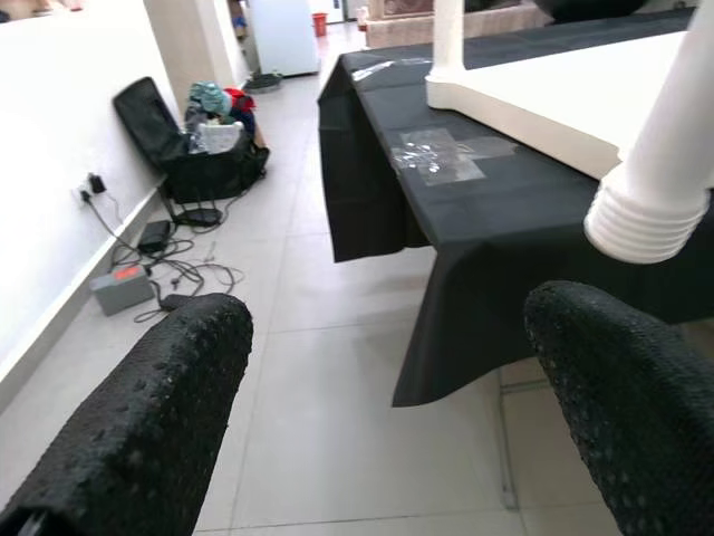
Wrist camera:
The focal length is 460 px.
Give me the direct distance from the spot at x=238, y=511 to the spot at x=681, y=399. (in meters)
Looks like 0.991 m.

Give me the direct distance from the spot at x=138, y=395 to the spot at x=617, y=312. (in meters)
Looks like 0.077 m.

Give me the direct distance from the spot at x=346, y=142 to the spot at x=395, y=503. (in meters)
Looks like 0.769 m.

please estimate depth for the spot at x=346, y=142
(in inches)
Looks like 41.6 in.

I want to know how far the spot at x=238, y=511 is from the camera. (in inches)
Depth: 35.0 in.

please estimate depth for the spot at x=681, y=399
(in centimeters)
Maybe 6.1 cm.

